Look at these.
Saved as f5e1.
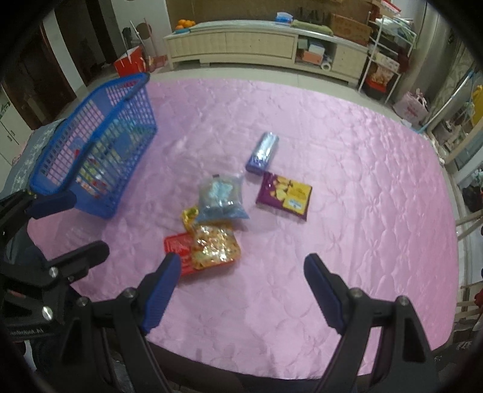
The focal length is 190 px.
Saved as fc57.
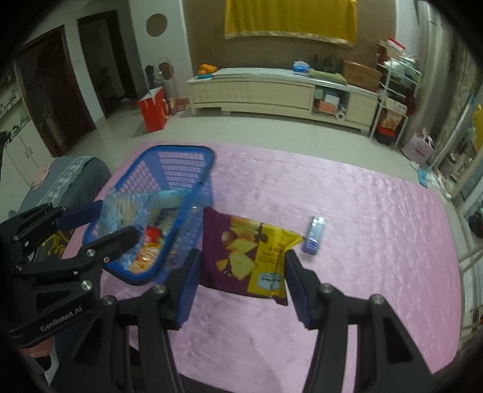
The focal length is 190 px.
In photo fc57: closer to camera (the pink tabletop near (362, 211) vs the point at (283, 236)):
The point at (283, 236)
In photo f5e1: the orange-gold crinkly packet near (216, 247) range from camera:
214 mm
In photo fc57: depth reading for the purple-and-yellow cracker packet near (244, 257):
103 mm
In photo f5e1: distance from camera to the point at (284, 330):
180 mm
